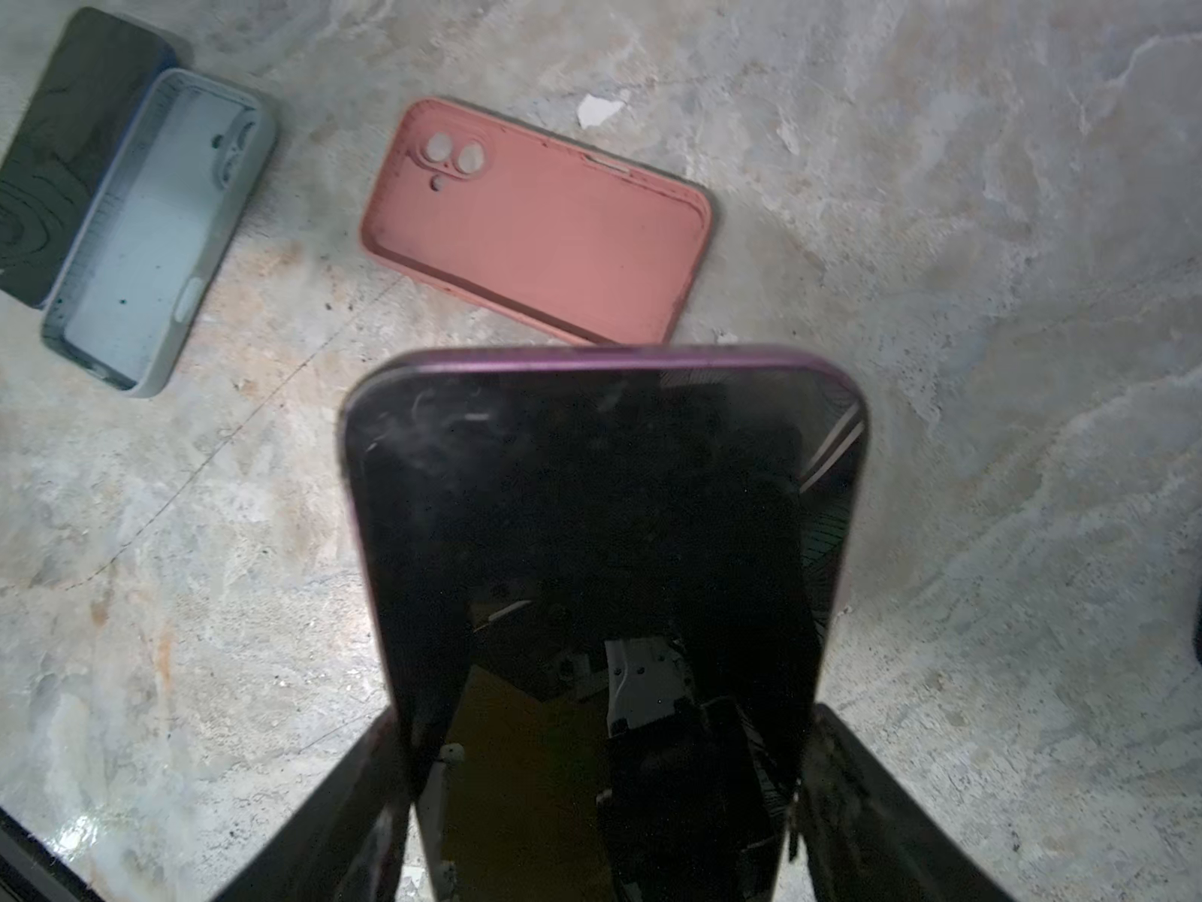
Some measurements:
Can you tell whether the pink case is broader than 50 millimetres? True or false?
true
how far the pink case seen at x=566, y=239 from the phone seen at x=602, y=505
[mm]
181
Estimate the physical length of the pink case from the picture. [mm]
157
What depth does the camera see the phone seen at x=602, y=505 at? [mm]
70
